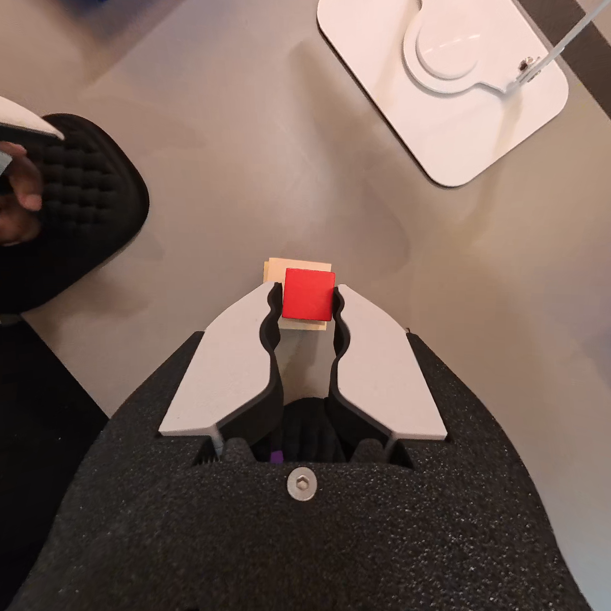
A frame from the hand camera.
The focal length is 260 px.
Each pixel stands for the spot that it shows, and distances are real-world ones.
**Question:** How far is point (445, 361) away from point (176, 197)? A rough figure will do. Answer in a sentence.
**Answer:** I get 30 cm.

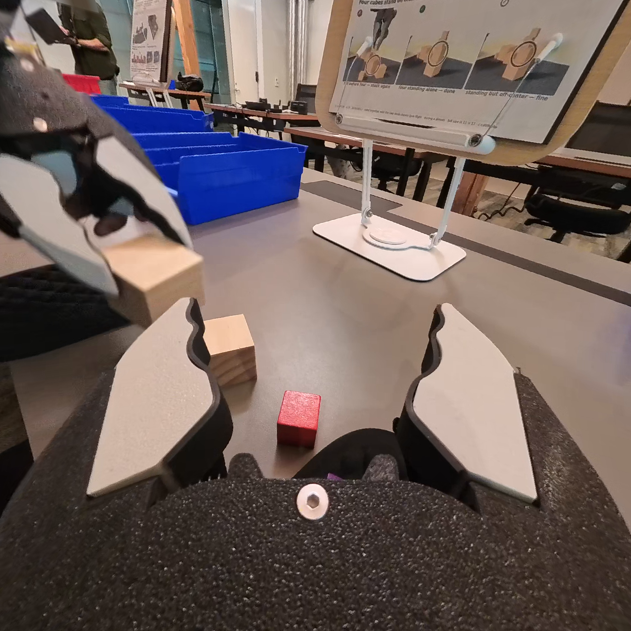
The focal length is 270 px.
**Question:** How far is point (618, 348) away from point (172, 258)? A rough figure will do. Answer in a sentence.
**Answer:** I get 45 cm.

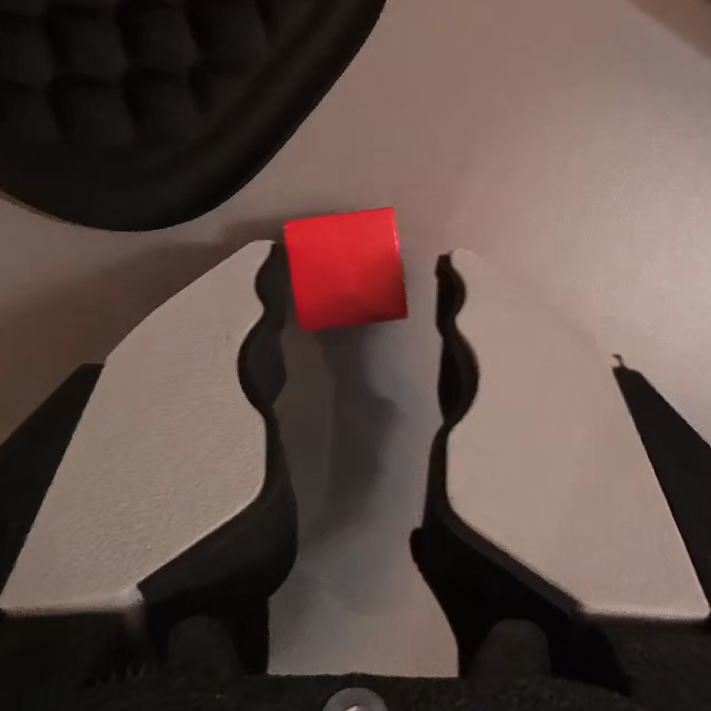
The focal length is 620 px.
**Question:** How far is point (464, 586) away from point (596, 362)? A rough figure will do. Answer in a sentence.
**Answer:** I get 4 cm.

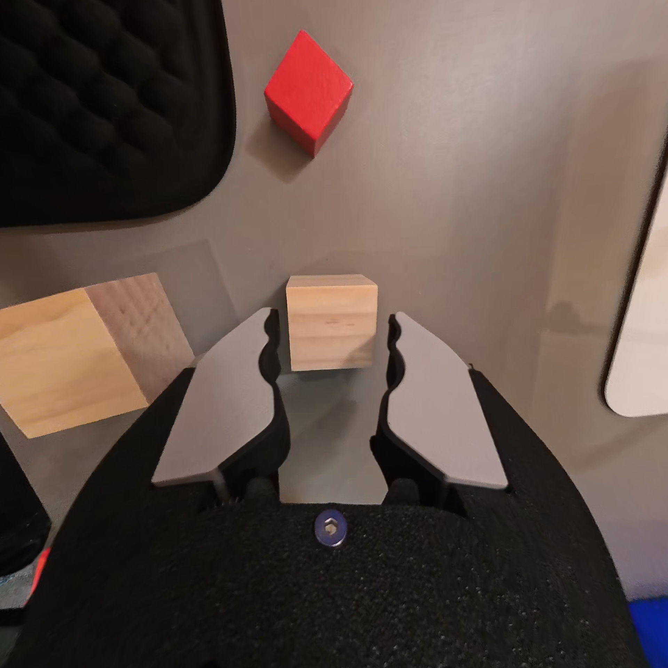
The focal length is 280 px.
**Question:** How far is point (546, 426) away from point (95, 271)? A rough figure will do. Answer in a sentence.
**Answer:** I get 30 cm.

